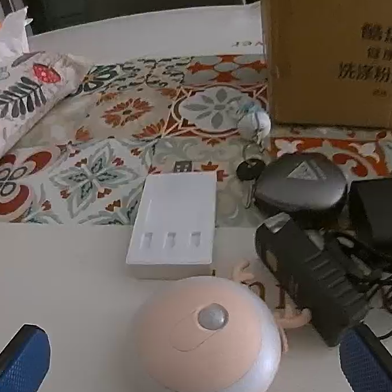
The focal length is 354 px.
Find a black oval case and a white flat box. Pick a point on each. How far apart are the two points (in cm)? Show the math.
Black oval case: at (299, 185), depth ≈ 20.1 cm
White flat box: at (173, 225), depth ≈ 20.6 cm
Offset across the image ≈ 7.8 cm
Depth offset = 20.6 - 20.1 = 0.5 cm
Distance = sqrt(offset across the image^2 + depth offset^2) = sqrt(7.8^2 + 0.5^2) = 7.8 cm
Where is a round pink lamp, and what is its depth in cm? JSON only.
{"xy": [208, 349], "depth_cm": 13.6}
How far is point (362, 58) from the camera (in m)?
0.221
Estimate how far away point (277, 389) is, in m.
0.151
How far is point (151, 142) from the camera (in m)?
0.295
